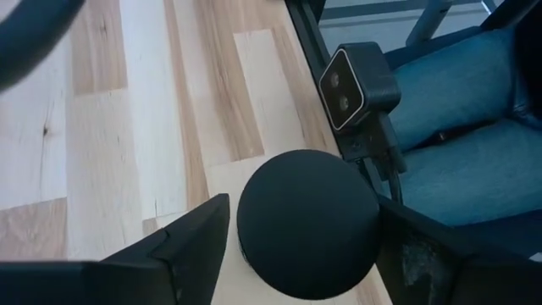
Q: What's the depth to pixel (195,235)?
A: Roughly 2.8 in
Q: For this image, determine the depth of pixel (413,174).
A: Roughly 18.9 in
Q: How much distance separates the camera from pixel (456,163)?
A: Roughly 18.9 in
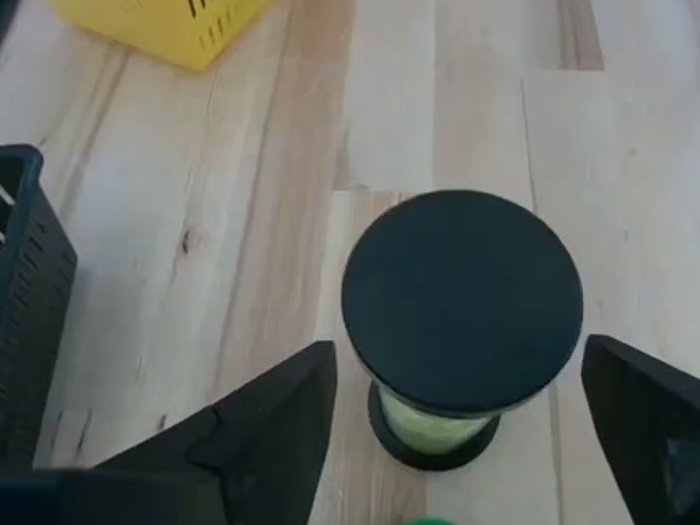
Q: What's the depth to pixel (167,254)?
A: Roughly 8.8 in
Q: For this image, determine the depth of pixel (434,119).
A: Roughly 9.7 in
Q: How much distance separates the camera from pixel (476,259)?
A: Roughly 3.9 in
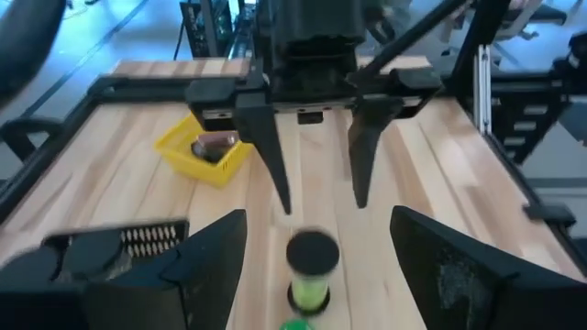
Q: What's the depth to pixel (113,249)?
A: Roughly 10.0 in
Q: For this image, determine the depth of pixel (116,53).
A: Roughly 104.4 in
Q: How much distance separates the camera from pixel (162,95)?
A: Roughly 23.2 in
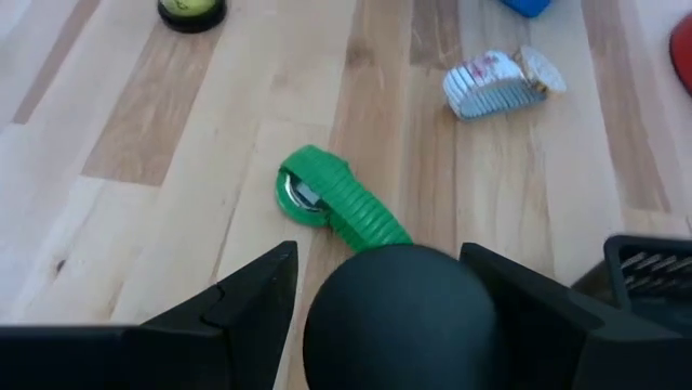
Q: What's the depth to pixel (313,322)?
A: Roughly 3.1 in
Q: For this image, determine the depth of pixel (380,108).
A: Roughly 8.8 in
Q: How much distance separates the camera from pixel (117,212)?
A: Roughly 7.4 in
